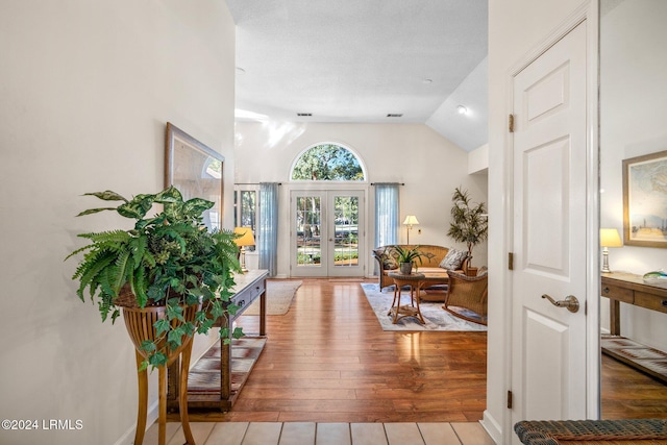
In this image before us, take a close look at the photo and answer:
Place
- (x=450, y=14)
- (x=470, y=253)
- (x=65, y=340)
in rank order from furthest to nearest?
(x=470, y=253) > (x=450, y=14) > (x=65, y=340)

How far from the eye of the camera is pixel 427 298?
17.4ft

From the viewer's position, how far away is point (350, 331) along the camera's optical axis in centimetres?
386

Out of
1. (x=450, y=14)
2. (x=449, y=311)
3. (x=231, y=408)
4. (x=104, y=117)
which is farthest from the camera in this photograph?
(x=449, y=311)

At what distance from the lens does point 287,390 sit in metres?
2.51

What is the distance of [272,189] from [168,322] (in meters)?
6.37

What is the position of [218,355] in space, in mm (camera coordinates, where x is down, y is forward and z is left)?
(1300, 3084, 1122)

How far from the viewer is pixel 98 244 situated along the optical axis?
46.1 inches

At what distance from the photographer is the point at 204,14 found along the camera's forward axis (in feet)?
9.62

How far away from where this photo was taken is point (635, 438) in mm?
734

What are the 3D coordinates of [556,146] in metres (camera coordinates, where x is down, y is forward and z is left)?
(-0.36, 1.50, -1.06)

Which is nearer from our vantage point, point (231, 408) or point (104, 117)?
point (104, 117)

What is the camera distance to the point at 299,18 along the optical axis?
146 inches

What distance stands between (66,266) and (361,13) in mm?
3717

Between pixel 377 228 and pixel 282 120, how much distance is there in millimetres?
3423

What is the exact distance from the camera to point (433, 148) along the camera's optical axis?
7723 mm

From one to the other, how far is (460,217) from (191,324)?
7.15 metres

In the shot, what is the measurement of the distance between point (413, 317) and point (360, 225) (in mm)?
3479

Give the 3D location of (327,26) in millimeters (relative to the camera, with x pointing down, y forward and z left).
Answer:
(-2386, 3854, 70)

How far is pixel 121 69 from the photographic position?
5.78ft

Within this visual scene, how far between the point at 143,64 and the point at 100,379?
183 centimetres

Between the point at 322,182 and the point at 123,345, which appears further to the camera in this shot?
the point at 322,182

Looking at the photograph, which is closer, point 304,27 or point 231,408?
point 231,408
